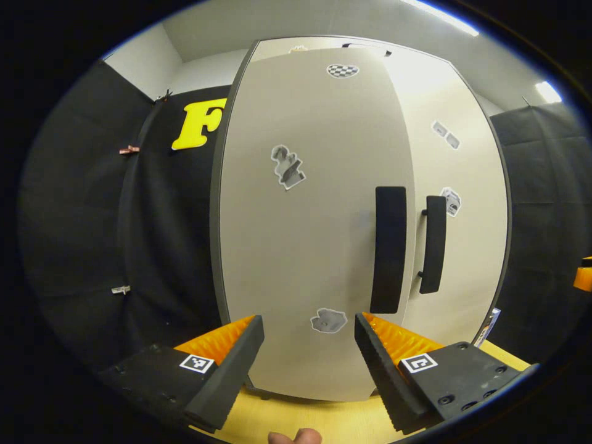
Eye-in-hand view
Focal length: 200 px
> If you stretched a string from the spot at pixel (193, 333) straight to the spot at pixel (158, 219), how long would it be? Measure in centimeters.
62.8 centimeters
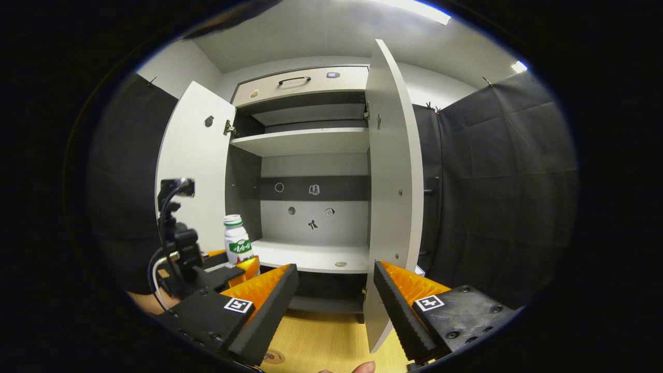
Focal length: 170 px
> If you stretched a string from the spot at pixel (217, 115) straight to the spot at pixel (394, 127), how long would it be? Measure in centimeters.
49.4 centimeters
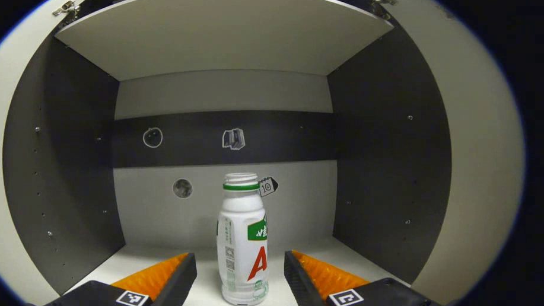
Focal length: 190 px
> If you stretched a string from the spot at pixel (302, 41) straight to the spot at pixel (204, 81), how long would it be? Measure in centimeters.
23.5 centimeters
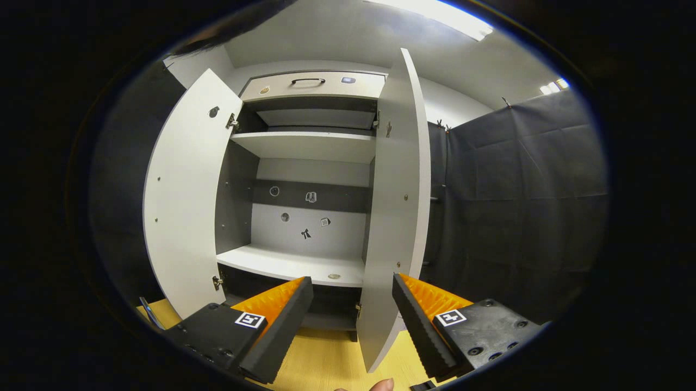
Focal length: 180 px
> If you stretched a string from the spot at pixel (320, 233) straight to the spot at pixel (440, 280), how long would it be? Measure in centimeters.
94.1 centimeters
